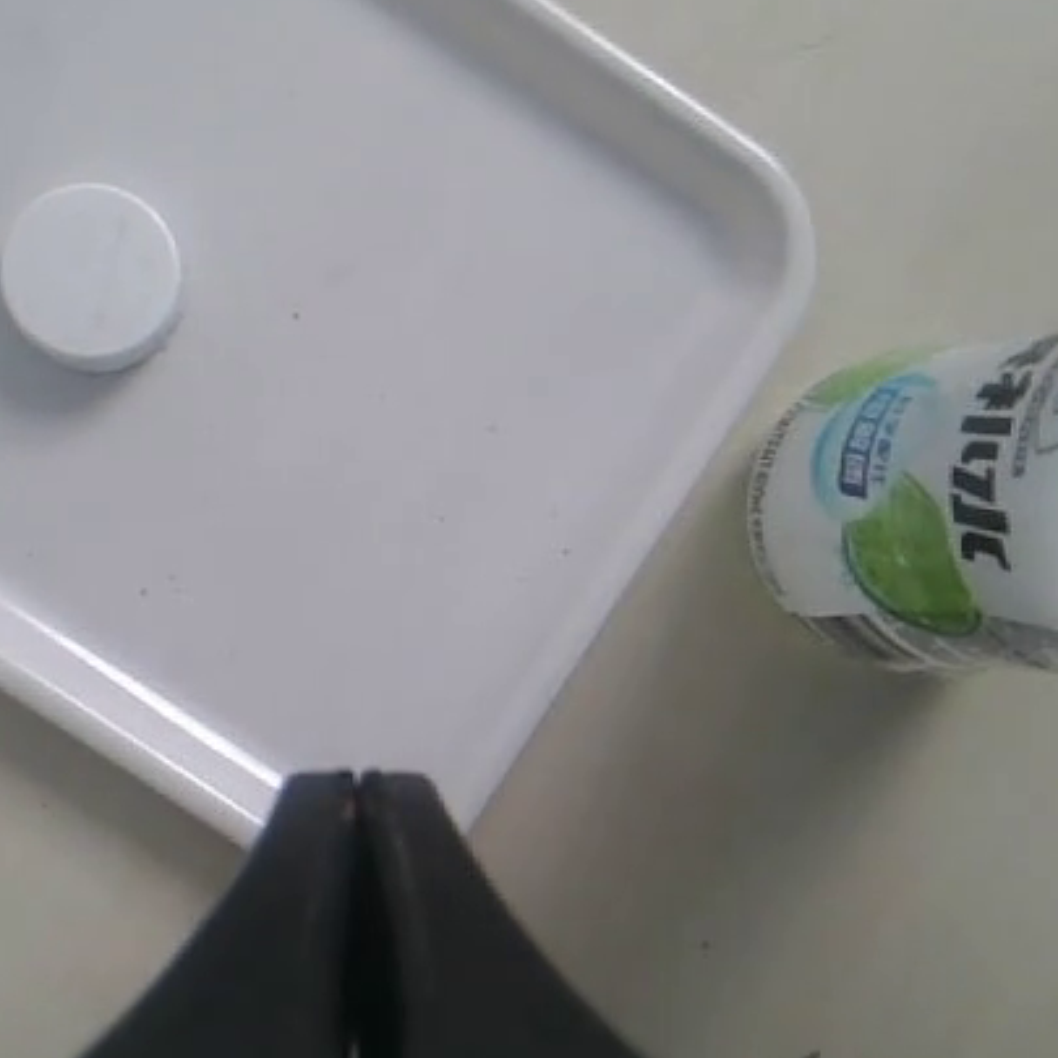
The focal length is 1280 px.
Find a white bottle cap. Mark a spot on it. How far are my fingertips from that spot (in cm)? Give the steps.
Where the fingertips would meet: pixel (372, 870), depth: about 12.0 cm
White bottle cap: pixel (90, 265), depth: about 28.8 cm
Ahead = object depth - fingertip depth = 28.8 - 12.0 = 16.8 cm
Right of the fingertips: about -6.1 cm
Down from the fingertips: about -9.1 cm
Total distance = sqrt(ahead^2 + right^2 + down^2) = sqrt(16.8^2 + (-6.1)^2 + (-9.1)^2) = 20.1 cm
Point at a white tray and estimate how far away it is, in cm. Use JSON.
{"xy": [497, 278], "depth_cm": 30.4}
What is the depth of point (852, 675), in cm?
30.5
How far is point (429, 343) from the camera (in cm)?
30.3
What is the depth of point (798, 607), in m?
0.284
